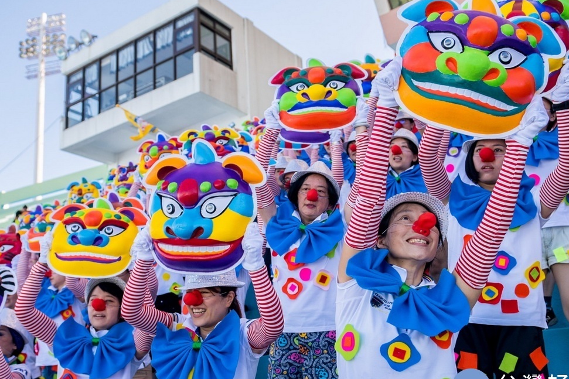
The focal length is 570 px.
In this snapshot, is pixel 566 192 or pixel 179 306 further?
pixel 179 306

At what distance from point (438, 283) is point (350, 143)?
2.66 m

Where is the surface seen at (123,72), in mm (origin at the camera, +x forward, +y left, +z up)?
(15533, 4408, 3216)

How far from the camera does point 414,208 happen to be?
2254 mm

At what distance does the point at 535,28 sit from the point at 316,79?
171 cm

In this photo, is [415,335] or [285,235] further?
[285,235]

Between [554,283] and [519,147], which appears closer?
[519,147]

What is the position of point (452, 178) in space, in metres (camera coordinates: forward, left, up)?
(3.84, -1.13, 0.07)

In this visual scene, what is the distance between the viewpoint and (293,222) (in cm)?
321

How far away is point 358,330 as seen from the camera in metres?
2.11

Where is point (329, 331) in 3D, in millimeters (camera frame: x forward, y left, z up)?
(2910, -227, -728)

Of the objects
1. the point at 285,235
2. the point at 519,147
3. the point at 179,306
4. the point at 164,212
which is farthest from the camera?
the point at 179,306

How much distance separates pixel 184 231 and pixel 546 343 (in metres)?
2.12

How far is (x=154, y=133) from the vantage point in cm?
1119

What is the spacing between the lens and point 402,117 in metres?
4.48

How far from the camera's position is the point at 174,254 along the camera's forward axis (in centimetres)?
254

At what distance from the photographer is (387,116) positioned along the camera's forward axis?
2.10 m

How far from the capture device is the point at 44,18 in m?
24.9

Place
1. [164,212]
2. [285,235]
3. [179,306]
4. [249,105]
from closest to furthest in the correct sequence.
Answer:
1. [164,212]
2. [285,235]
3. [179,306]
4. [249,105]

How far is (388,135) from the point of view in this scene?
6.83 feet

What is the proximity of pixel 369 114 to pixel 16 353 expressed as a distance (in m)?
3.28

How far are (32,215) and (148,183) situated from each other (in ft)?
17.4

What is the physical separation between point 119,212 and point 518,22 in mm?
2540
